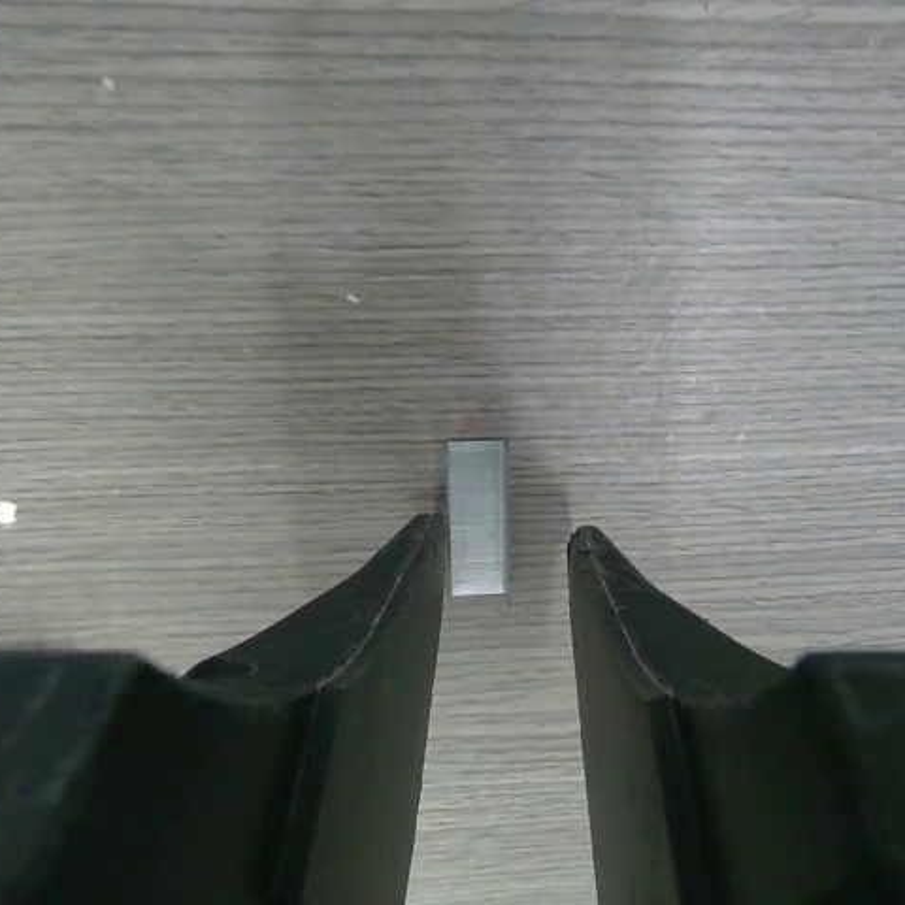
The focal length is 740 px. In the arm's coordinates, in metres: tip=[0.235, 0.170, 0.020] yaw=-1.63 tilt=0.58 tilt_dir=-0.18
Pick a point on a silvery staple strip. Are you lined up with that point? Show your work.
Silvery staple strip: at (479, 555)
Where the gripper would land: (501, 523)
Gap right in the picture ≈ -0.005 m
Gap up in the picture ≈ -0.007 m
Picture right, in the arm's axes = (cos(yaw), sin(yaw)) = (cos(-1.63), sin(-1.63)) = (-0.059, -0.998)
Picture up, in the arm's axes = (-sin(yaw), cos(yaw)) = (0.998, -0.059)
Move = gap right × picture right + gap up × picture up = -0.005 × (-0.059, -0.998) + (-0.007) × (0.998, -0.059) = (-0.007, 0.005) m
Target = tip + move = (0.235, 0.170) + (-0.007, 0.005) = (0.228, 0.175) m
Distance to move = √((-0.007)² + 0.005²) = 0.009 m
Lined up (within 0.02 m)? 0.009 < 0.02, so yes
